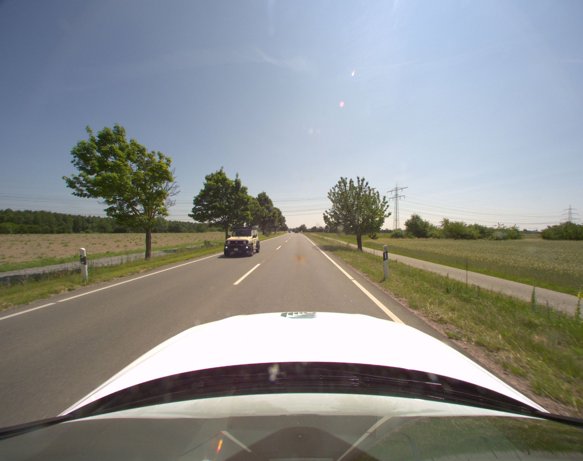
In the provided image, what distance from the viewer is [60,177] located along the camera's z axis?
11.9 meters

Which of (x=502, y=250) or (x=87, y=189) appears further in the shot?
(x=502, y=250)

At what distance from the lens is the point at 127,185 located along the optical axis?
11.8m

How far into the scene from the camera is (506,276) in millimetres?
11936

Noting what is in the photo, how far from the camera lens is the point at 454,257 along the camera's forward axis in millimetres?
17525

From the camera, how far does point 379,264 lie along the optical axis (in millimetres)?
10110

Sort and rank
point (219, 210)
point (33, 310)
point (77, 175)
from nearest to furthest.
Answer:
point (33, 310) < point (77, 175) < point (219, 210)

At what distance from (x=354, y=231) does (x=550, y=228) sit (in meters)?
54.6

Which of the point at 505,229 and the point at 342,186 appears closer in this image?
the point at 342,186

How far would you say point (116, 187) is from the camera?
37.1 feet

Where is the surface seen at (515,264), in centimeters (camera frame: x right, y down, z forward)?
(1244, 195, 1236)

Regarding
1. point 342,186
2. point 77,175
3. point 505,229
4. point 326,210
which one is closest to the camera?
point 77,175

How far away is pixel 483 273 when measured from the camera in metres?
13.2

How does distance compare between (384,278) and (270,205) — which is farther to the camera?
(270,205)

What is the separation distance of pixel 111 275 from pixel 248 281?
191 inches

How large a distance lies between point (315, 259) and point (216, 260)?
514 centimetres

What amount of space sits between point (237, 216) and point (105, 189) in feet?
51.4

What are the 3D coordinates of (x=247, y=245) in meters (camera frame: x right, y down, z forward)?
(-3.18, 1.02, 14.28)

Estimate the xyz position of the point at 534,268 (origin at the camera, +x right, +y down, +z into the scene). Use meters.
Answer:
(12.69, 2.06, 11.60)

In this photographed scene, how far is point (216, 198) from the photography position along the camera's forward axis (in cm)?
2705

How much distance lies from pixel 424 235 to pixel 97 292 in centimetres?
5250

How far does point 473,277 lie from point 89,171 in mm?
21515

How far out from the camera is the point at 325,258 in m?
11.8
